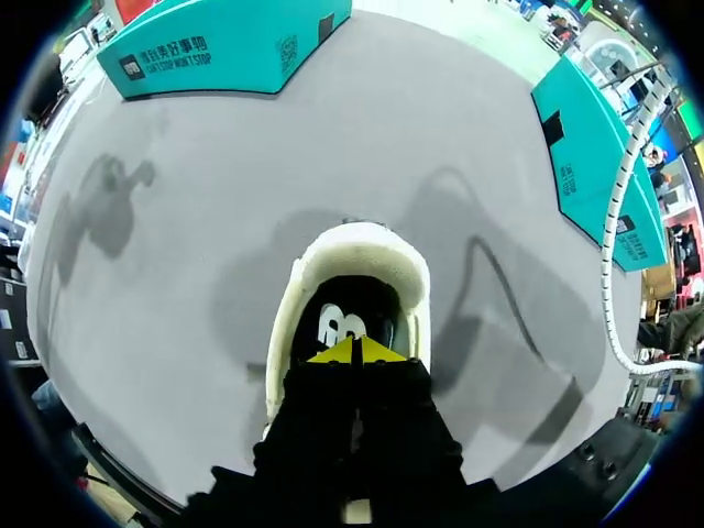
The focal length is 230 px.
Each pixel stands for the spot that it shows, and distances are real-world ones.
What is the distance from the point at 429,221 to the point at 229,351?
0.209 m

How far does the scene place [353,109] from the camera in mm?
218

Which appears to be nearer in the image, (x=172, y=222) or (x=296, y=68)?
(x=172, y=222)

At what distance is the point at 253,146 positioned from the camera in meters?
0.196

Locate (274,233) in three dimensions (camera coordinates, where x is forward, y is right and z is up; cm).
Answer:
(18.4, -6.8, 1.6)

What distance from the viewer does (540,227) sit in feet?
0.736

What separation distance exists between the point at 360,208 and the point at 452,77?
0.275 m

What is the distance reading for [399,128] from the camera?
0.220 meters

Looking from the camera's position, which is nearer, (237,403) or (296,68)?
(237,403)

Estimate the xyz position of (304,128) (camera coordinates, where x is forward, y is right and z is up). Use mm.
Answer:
(206, -53, 125)

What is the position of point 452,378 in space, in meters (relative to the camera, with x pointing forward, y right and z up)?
(0.179, 0.088, -0.116)

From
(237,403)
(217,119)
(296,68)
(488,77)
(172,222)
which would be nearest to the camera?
(237,403)

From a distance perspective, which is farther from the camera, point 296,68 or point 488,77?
point 488,77

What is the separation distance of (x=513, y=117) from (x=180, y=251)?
18.44 inches

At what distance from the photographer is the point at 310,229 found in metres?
0.189

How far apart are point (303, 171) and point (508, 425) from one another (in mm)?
360

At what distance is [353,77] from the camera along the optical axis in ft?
0.753

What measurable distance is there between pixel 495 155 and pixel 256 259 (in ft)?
0.942

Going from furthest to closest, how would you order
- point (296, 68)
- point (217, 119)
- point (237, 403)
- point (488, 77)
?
point (488, 77) → point (296, 68) → point (217, 119) → point (237, 403)

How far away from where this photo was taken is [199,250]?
17.3 cm

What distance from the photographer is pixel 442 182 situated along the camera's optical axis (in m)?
0.213

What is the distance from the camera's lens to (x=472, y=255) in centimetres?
20.3

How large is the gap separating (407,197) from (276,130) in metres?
0.147
